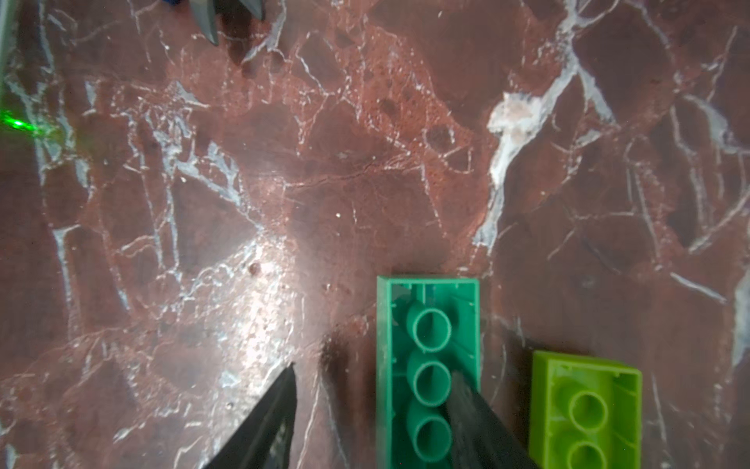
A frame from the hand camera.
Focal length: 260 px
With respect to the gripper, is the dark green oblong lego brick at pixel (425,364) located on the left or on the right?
Right
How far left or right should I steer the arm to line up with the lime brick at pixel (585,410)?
Right: 79 mm
